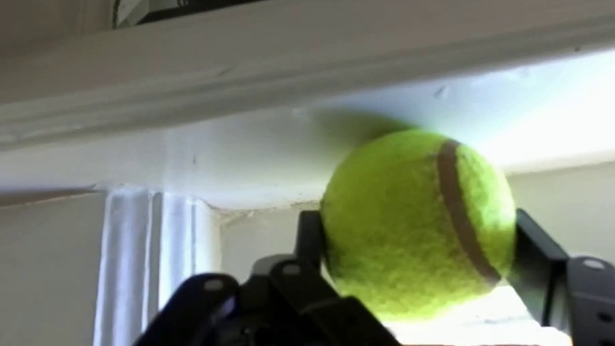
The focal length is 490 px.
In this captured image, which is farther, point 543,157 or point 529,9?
point 543,157

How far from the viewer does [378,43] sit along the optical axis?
6.29 inches

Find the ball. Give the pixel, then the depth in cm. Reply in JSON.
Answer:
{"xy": [408, 227], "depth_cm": 13.4}

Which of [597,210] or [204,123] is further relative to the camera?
[597,210]

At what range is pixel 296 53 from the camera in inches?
6.84

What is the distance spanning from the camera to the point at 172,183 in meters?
0.195

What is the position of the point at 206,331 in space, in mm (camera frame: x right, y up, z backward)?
(-20, -32, -100)

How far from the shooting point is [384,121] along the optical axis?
0.164 m

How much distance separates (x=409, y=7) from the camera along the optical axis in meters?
0.179

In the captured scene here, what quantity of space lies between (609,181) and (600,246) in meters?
0.030

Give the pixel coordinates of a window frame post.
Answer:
(127, 260)

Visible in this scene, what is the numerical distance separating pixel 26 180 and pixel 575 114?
197mm

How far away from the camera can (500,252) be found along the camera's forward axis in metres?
0.137

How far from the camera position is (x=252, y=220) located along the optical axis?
0.768 feet

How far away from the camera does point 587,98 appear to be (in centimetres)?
16.2

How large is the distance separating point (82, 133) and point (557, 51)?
149mm

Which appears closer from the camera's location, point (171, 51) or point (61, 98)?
point (61, 98)

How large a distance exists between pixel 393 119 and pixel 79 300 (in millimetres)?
125

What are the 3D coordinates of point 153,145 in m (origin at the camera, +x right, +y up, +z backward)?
(-0.052, 0.009, -0.167)
